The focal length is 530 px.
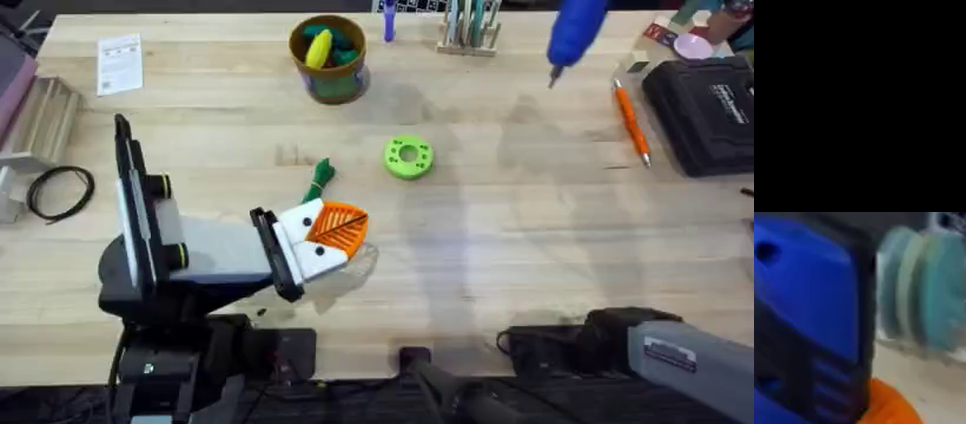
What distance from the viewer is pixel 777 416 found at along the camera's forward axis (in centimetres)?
15.7

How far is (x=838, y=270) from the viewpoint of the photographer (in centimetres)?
14.6

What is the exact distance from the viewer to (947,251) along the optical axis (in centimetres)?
52.7

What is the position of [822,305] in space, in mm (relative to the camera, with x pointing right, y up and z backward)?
(-11, 4, -148)

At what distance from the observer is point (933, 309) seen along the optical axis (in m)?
0.526

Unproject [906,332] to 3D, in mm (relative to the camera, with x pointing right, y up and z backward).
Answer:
(45, -15, -550)

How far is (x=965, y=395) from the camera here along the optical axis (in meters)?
0.568

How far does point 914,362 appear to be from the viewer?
59.8cm

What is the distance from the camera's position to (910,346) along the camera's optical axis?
23.81 inches

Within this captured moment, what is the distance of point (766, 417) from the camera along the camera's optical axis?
157mm

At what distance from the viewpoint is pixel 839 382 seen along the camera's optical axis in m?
0.156

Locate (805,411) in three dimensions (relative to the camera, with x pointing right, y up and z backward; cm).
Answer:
(-1.7, -2.8, -15.6)
